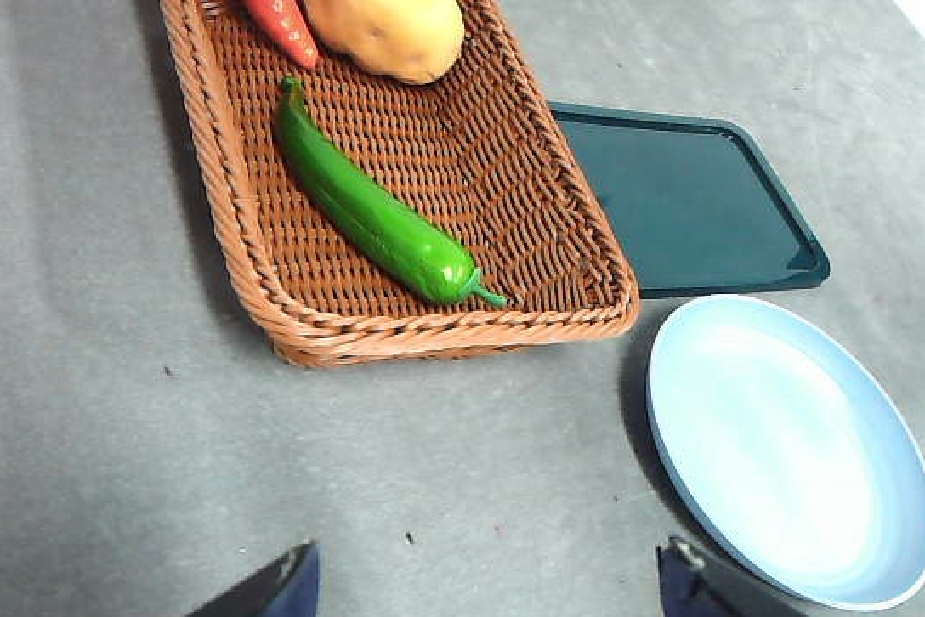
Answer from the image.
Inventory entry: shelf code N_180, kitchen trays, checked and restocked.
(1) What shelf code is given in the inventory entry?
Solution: The shelf code is N_180.
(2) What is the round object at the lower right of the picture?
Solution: It is a light blue plate with a raised rim.
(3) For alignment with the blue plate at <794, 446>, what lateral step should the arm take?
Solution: right 18.5 cm
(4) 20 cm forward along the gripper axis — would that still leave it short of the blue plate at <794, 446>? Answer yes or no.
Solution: yes
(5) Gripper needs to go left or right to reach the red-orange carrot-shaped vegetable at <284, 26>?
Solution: left
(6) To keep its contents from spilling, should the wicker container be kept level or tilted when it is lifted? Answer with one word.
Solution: Level
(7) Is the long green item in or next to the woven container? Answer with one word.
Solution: In
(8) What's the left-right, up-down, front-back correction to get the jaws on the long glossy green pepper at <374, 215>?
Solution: left 5.6 cm, up 3.0 cm, forward 26.3 cm
